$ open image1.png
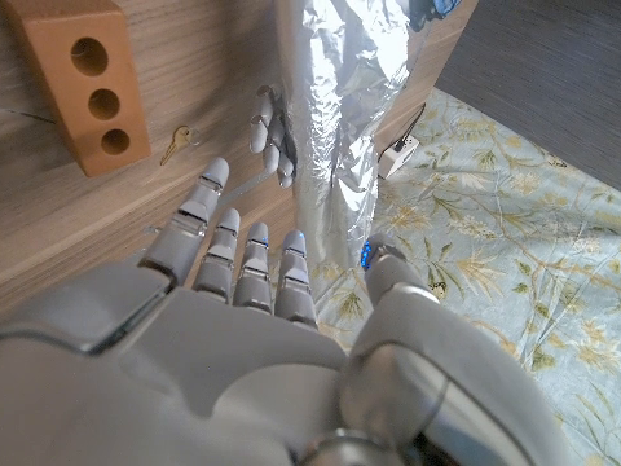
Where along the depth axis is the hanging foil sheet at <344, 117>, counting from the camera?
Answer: 243 mm
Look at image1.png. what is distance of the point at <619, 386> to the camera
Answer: 581 mm
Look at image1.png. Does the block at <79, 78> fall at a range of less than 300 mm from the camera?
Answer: Yes
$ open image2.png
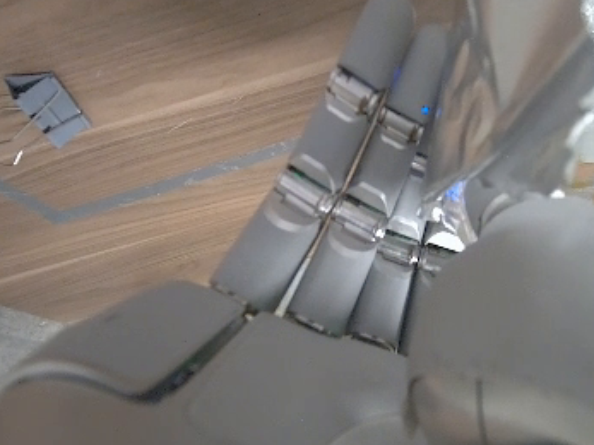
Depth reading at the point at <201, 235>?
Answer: 581 mm
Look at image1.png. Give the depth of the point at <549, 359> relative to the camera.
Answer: 583 mm
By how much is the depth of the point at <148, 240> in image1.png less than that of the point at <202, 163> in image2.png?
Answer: 117 mm
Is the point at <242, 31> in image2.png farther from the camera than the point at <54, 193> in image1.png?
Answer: Yes
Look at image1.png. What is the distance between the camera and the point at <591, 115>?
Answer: 1610 mm
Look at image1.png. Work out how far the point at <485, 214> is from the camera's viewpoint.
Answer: 772 mm
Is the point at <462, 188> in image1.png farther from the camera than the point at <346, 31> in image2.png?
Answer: Yes
